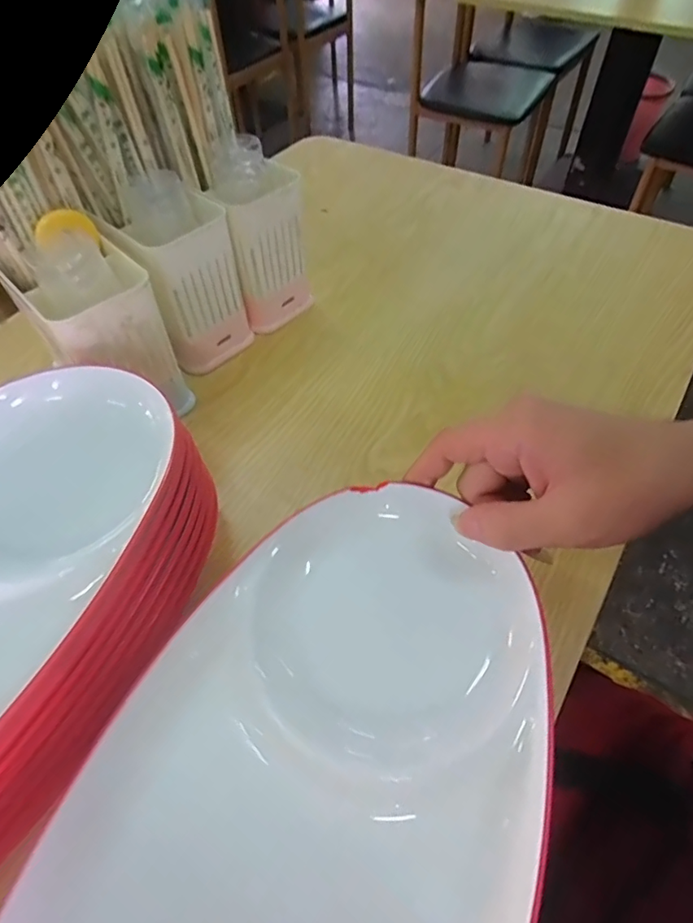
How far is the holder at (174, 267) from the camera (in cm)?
45.5
